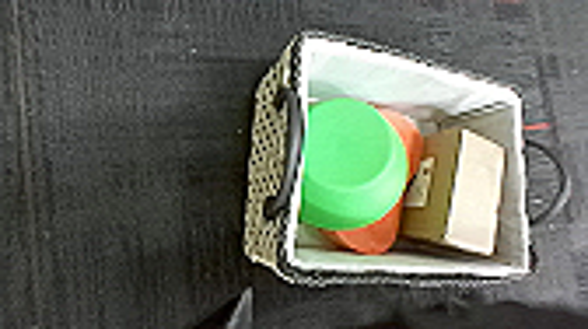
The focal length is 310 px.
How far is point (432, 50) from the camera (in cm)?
66.6
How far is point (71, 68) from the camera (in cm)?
41.9
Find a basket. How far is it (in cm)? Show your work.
Pixel: (271, 166)
Edges: (386, 47), (386, 281)
Size in the image = 281 - 47 = 234 px
Actual size ≈ 28.6 cm
Distance from the camera = focal length * actual size / size in the image = 310 * 28.6 / 234 = 37.9 cm
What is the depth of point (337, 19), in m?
0.59
